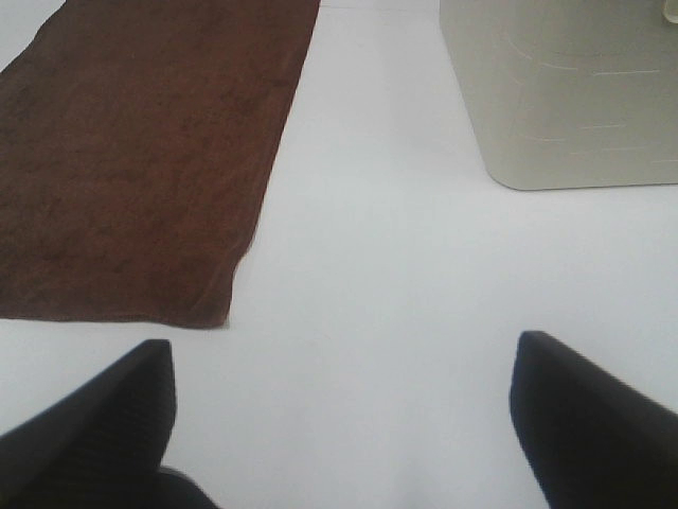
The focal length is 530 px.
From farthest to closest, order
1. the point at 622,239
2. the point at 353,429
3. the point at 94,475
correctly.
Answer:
the point at 622,239, the point at 353,429, the point at 94,475

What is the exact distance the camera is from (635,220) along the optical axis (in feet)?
1.451

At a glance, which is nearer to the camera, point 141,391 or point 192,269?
point 141,391

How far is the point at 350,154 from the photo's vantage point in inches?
19.73

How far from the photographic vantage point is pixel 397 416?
0.348m

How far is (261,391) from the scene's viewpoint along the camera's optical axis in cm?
36.0

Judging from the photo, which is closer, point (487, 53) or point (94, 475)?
point (94, 475)

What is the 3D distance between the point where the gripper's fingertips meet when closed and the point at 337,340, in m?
0.266

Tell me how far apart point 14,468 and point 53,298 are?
376 millimetres

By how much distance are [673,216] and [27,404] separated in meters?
0.509

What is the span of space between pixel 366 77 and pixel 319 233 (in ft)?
0.714

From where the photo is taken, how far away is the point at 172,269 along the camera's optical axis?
42.1 cm

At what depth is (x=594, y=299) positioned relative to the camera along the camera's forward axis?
0.396 meters

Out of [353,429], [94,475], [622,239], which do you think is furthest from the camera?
[622,239]

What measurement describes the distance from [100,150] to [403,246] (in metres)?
0.297

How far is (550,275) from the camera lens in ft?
1.351

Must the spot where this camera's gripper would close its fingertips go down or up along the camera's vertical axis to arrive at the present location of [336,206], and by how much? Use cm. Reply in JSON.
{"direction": "up", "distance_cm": 5.7}

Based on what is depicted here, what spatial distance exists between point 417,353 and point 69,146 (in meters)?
0.373

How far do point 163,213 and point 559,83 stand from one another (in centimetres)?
32.3

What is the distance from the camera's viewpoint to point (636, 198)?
456 millimetres

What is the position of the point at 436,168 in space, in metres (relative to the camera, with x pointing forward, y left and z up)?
(0.489, -0.090, 0.063)

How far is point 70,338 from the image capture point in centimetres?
38.7

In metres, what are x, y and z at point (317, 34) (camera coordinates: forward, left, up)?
(0.623, 0.026, 0.236)

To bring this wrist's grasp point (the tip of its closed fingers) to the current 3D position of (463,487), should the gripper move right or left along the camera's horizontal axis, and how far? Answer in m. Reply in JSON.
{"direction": "right", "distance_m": 0.074}

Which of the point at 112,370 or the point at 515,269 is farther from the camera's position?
the point at 515,269

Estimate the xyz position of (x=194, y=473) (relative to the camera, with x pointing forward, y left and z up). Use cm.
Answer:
(32.9, 8.9, -14.6)

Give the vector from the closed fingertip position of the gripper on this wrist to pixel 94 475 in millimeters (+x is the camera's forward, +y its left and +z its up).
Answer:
(-36, 39, -6)
